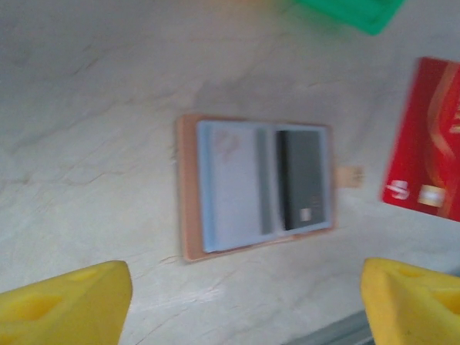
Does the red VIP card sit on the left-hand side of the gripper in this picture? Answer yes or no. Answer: No.
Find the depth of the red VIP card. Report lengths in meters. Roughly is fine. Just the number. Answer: 0.17
